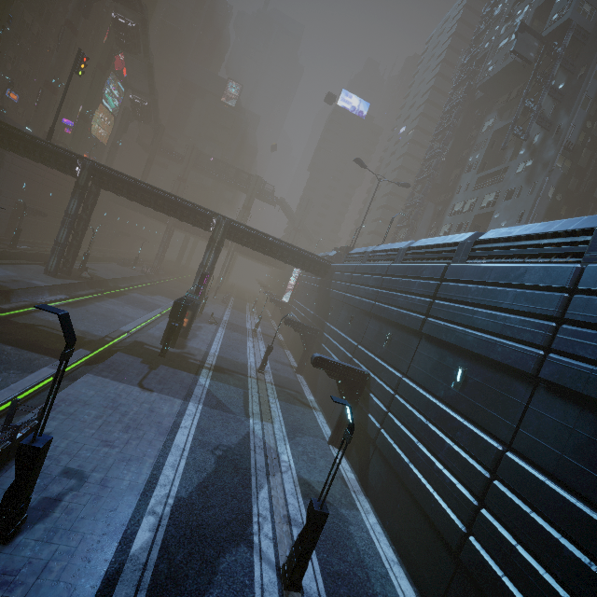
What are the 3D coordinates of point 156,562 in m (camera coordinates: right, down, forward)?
(-3.79, 7.04, 7.95)

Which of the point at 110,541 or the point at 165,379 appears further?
the point at 165,379

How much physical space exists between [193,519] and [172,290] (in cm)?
4977

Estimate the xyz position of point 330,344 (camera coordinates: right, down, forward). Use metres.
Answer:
(2.75, 3.94, 25.47)

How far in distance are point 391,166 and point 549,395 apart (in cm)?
7128

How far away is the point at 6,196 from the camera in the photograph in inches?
1467

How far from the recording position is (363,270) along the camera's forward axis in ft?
80.8

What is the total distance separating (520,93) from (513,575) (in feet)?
159

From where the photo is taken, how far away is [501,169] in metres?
34.8

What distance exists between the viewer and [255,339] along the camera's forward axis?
122ft

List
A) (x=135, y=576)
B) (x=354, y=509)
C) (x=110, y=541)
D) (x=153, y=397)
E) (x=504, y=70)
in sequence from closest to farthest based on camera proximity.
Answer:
(x=135, y=576)
(x=110, y=541)
(x=354, y=509)
(x=153, y=397)
(x=504, y=70)

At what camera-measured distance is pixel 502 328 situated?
10.5 m

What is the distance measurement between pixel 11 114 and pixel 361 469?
68.3 metres

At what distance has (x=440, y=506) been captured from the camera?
10297 mm

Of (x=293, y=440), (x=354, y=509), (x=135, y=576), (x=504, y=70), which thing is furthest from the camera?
(x=504, y=70)

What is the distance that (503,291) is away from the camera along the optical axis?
11070 mm

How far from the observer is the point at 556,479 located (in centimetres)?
790

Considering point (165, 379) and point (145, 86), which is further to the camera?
point (145, 86)

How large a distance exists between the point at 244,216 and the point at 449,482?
7320 centimetres

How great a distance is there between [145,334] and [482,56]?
186 ft

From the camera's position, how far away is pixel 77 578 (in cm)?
697

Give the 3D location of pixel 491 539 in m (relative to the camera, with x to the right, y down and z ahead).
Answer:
(5.45, 6.83, 8.45)
